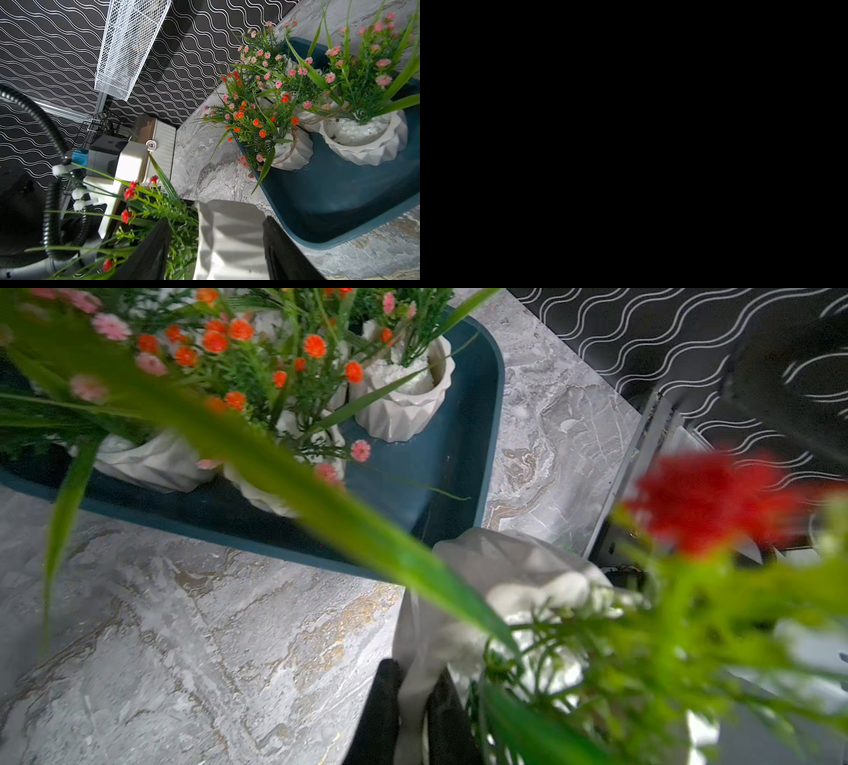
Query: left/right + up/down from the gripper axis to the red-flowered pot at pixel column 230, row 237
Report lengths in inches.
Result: Right by 0.4 inches, down by 2.4 inches
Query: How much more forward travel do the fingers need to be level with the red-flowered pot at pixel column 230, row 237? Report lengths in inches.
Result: 1.3 inches
